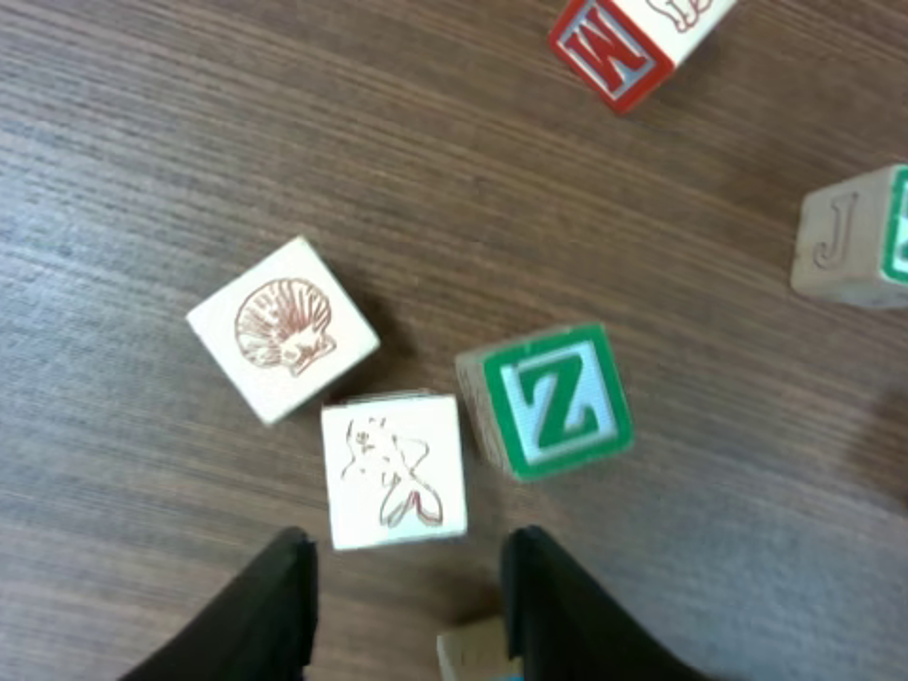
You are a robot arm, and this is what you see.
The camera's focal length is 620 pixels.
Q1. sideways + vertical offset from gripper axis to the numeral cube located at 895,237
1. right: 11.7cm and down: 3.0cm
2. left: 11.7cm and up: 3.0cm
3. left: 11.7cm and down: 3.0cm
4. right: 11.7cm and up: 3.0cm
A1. 4

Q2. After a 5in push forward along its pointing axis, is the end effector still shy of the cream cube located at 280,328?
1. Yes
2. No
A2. 2

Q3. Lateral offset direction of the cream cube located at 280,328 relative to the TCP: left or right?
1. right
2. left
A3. 2

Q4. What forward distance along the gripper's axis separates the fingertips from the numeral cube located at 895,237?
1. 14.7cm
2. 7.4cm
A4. 2

